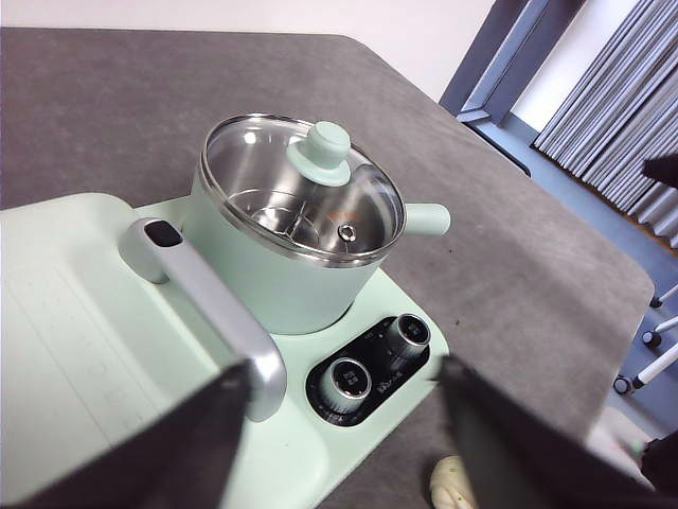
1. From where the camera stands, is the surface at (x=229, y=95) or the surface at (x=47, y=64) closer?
The surface at (x=47, y=64).
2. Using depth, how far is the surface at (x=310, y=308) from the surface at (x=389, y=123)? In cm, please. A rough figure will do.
~57 cm.
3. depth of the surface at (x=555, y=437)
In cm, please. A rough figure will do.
~8 cm.
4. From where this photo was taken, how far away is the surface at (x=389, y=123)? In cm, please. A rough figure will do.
~84 cm.
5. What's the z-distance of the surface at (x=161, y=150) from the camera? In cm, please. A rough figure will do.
~54 cm.
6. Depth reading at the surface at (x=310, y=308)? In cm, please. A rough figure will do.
~35 cm.
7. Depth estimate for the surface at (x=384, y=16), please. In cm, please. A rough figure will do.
~108 cm.
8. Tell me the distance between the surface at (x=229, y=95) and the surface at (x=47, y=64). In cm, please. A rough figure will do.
~22 cm.
